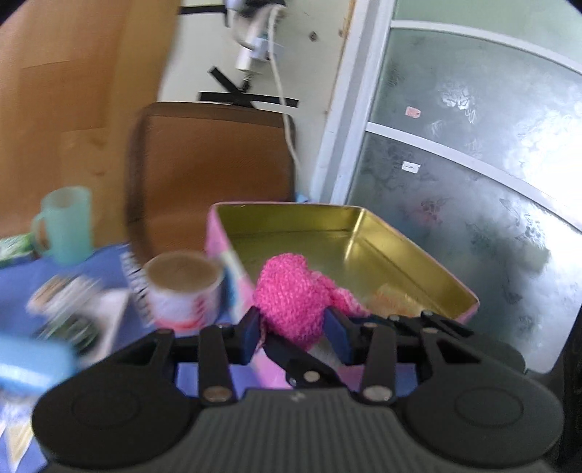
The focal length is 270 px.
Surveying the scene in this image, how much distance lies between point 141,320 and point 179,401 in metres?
0.252

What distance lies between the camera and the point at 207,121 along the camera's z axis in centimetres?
42.5

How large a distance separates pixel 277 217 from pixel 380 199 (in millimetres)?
258

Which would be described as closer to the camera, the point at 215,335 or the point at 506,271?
the point at 215,335

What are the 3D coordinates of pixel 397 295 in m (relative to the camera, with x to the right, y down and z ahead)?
(0.140, 0.066, 0.358)

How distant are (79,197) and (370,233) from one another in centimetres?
51.3

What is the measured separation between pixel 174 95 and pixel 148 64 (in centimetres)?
8.1

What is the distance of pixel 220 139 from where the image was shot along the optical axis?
0.454 meters

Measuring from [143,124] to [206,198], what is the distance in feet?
0.608

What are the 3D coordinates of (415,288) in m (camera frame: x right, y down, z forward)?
(0.201, 0.068, 0.426)

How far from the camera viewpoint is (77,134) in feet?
0.980

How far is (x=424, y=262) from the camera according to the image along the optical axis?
0.411 meters

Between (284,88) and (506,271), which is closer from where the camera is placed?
(506,271)

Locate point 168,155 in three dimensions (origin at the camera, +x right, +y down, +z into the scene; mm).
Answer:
(-218, -160, 406)

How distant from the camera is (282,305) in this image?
14.1cm

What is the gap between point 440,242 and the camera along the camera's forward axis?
1.605 feet

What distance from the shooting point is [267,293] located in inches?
5.79

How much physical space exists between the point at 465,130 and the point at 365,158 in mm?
247

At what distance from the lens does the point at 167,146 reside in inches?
15.70

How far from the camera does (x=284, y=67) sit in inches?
19.20

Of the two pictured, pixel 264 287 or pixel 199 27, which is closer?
pixel 264 287

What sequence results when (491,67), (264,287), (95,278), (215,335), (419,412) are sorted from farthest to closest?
(491,67)
(95,278)
(264,287)
(215,335)
(419,412)

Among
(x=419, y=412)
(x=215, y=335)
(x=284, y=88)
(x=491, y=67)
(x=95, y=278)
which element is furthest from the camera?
(x=284, y=88)
